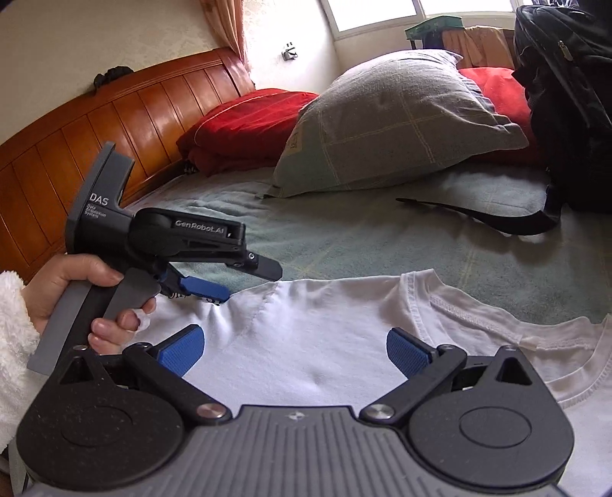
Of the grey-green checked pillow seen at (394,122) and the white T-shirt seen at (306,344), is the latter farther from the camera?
No.
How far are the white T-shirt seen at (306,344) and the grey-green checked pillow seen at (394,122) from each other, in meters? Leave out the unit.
0.339
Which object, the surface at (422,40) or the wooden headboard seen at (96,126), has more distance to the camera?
surface at (422,40)
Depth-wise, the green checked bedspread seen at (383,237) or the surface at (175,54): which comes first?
green checked bedspread seen at (383,237)
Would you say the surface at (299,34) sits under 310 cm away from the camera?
Yes.
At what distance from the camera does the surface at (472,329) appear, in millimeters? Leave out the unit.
174
